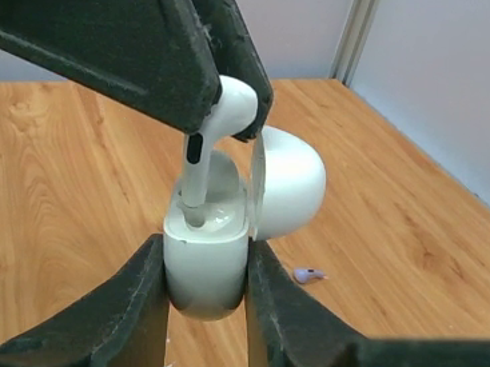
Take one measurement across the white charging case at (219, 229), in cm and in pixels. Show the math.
Real size ≈ 4.9 cm
Edge pixels: (168, 290), (298, 137)
Apparent size = sqrt((298 - 168)^2 + (290 - 137)^2) = 201 px
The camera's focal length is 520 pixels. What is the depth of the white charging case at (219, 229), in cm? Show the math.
Depth = focal length * real size / apparent size = 520 * 4.9 / 201 = 12.7 cm
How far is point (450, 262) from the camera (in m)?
0.570
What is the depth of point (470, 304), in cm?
52.0
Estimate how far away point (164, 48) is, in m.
0.107
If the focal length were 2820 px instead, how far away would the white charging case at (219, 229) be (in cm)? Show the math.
Depth = focal length * real size / apparent size = 2820 * 4.9 / 201 = 68.7 cm
